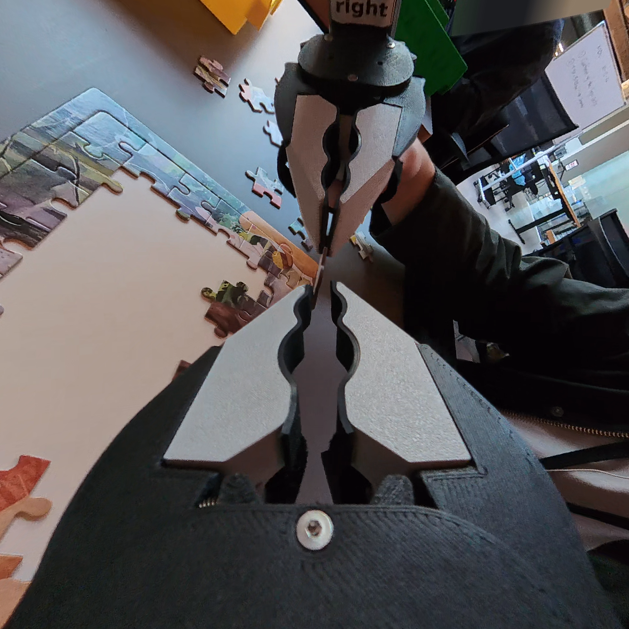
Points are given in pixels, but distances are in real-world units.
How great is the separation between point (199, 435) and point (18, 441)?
0.13 m

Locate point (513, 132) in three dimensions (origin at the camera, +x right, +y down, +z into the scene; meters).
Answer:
(0.805, -0.734, 1.223)

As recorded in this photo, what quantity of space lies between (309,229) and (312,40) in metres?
0.14

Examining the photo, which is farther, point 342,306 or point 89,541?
point 342,306

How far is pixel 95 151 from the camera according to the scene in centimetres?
20.8

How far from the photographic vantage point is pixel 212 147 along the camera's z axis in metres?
0.28

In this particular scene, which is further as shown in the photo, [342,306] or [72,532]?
[342,306]

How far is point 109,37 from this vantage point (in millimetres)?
246

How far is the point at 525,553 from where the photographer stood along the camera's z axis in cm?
4.9

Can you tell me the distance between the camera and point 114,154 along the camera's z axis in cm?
21.5

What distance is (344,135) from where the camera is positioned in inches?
8.44

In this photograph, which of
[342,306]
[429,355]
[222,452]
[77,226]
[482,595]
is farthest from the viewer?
[77,226]

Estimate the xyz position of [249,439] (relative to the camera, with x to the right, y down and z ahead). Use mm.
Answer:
(-14, 28, 69)

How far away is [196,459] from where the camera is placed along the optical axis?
0.215 ft

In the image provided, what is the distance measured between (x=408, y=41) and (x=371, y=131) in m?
0.75

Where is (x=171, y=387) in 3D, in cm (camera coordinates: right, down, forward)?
(-3.8, 1.9, 8.3)

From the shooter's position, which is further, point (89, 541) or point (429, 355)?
point (429, 355)

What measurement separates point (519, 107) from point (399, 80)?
4.879ft

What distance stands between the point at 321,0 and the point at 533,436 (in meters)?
0.78

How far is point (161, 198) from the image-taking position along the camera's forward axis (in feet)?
0.75

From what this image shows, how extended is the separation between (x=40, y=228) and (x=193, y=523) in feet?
0.64

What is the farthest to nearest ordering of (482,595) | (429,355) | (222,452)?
(429,355) → (222,452) → (482,595)

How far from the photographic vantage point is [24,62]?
198mm
